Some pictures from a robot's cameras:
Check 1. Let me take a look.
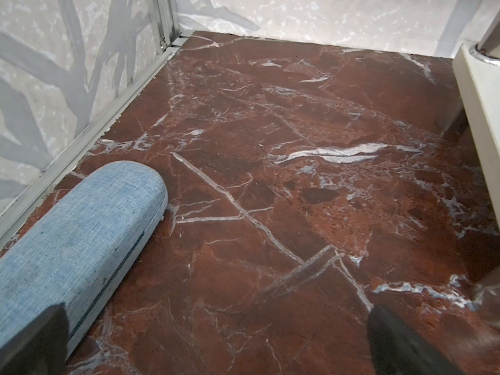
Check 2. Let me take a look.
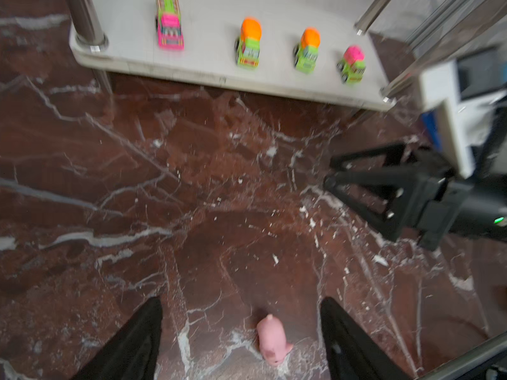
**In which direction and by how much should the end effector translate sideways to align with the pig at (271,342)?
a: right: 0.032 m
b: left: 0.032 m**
a: right: 0.032 m

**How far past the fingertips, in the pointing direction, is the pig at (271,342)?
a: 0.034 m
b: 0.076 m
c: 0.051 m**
b: 0.076 m

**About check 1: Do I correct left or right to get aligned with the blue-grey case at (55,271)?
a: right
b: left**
b: left

